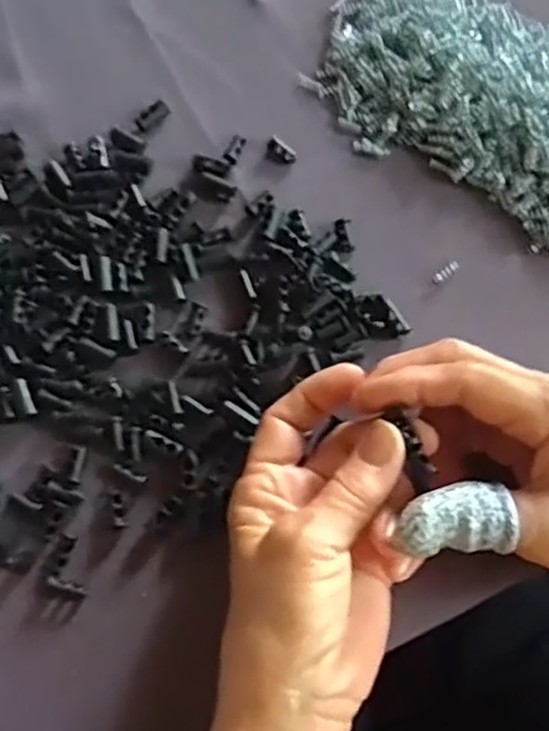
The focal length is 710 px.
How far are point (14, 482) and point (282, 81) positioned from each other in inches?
9.47

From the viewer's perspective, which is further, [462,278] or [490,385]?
[462,278]

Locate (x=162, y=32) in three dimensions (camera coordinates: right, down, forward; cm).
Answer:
(-6.2, -18.5, 38.1)

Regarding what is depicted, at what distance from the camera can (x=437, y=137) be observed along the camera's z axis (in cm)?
34.7

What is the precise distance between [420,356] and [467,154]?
0.12m

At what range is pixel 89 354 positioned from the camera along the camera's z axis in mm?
329

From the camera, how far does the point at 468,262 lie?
336mm

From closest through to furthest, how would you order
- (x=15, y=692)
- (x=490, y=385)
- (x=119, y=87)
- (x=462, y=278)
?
1. (x=490, y=385)
2. (x=15, y=692)
3. (x=462, y=278)
4. (x=119, y=87)

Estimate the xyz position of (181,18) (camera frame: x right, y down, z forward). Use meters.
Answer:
(-0.052, -0.194, 0.384)

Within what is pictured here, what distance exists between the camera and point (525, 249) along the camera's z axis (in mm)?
336

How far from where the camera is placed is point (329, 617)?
24.8 cm

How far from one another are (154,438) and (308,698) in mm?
124

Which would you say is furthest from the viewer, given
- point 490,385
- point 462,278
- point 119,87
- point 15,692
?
point 119,87

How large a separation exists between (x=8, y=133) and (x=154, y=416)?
0.562 ft

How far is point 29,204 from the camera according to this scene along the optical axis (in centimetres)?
35.1

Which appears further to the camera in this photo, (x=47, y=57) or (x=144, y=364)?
(x=47, y=57)

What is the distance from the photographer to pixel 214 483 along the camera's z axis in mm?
310

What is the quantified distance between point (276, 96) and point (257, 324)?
12.9 centimetres

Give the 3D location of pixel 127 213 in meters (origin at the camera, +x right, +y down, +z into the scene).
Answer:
(-0.073, -0.076, 0.347)

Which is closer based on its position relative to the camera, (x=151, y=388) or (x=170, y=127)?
(x=151, y=388)

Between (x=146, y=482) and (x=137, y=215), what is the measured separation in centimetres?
12.9

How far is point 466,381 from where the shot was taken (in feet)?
0.85

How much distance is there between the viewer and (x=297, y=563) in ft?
0.80
